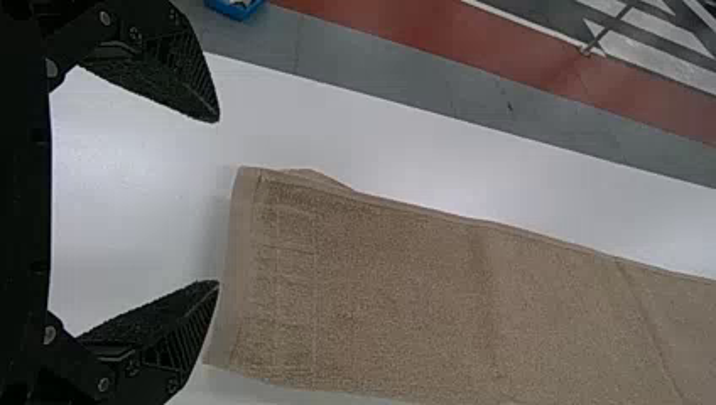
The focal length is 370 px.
Q: distance between the surface at 602,333 and the brown towel at 406,286? No need to be exact. Write numbers in words.
Answer:
Twenty centimetres
Which is further off, the surface at 269,135 or the surface at 630,228?
Answer:
The surface at 630,228
How much distance separates the camera from the surface at 622,287? No need to be exact. Write numbers in words.
Answer:
Forty centimetres
From this vantage point, how far off is the brown towel at 406,286? No need to be exact. Write numbers in words.
Answer:
Thirty-one centimetres
Need the closer of the surface at 657,125 and the surface at 602,333 to the camera.
Answer:
The surface at 602,333
checking depth order, the surface at 466,73 or the surface at 316,127 nearer the camera?
Answer:
The surface at 316,127
What's the spatial distance between the surface at 316,127 and the surface at 466,73? No need to be exact. Write numbers in words.
Answer:
Two hundred four centimetres
